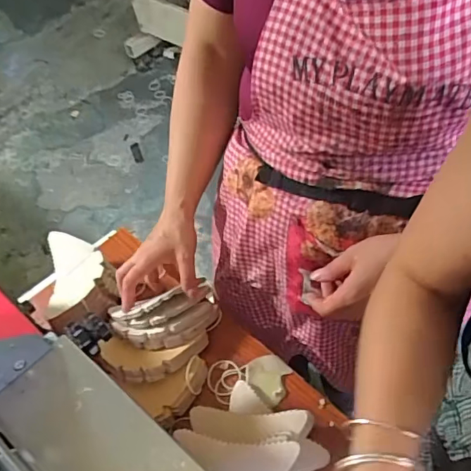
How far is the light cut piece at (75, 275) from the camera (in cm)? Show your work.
Opposite edges: (55, 231), (55, 319)
Actual size ≈ 12.7 cm
Size in pixels = 319 - 231 = 88 px
Focal length ≈ 490 px
Depth = focal length * actual size / size in pixels = 490 * 12.7 / 88 = 70.7 cm
